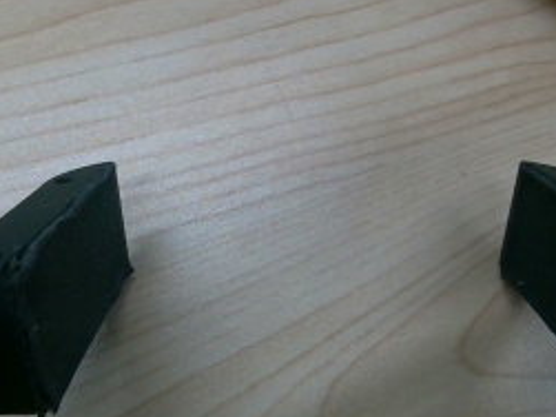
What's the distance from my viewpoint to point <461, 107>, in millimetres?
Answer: 121 mm
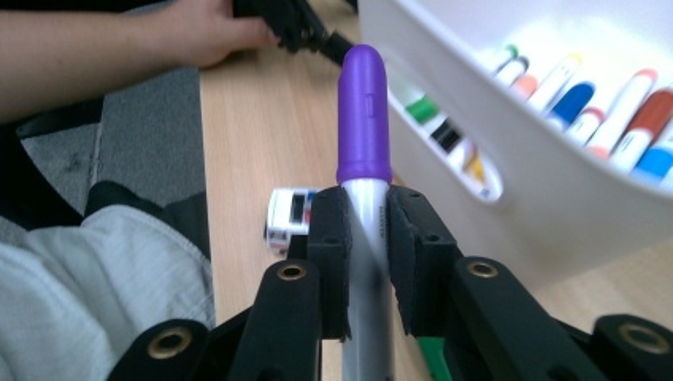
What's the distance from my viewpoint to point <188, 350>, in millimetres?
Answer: 55 mm
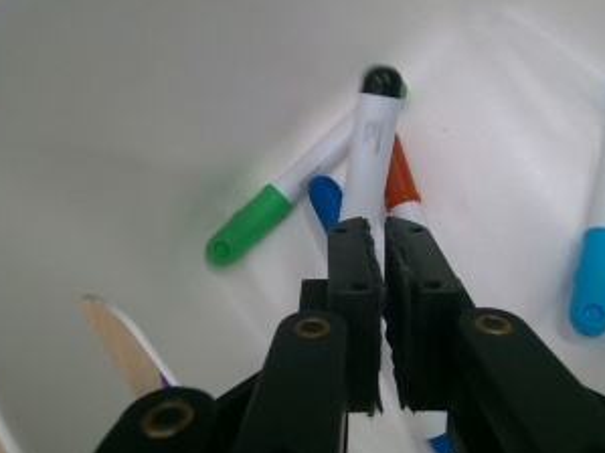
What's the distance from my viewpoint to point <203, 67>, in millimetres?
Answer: 157 mm
